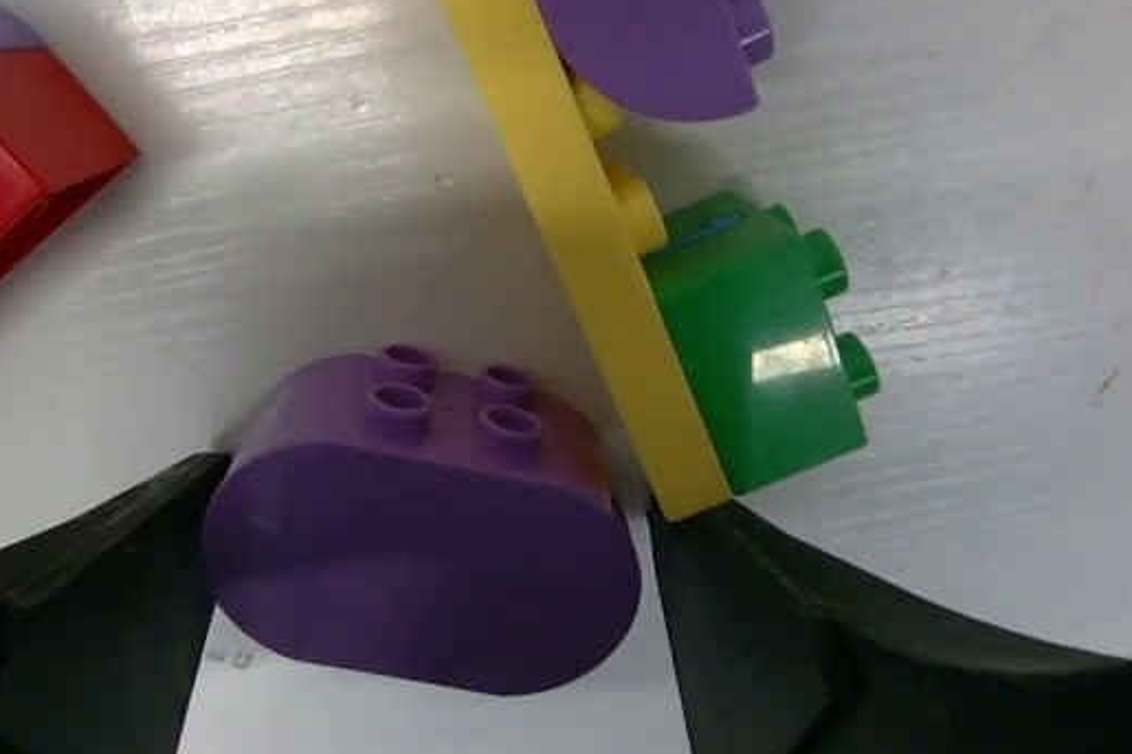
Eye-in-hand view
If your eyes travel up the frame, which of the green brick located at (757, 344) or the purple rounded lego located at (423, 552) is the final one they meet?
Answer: the green brick
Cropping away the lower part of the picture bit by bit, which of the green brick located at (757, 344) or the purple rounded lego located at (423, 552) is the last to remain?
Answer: the green brick
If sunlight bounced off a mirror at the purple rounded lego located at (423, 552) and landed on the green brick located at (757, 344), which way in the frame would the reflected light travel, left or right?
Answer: right
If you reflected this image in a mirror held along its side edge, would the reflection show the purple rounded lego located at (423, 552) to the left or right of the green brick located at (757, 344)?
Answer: right
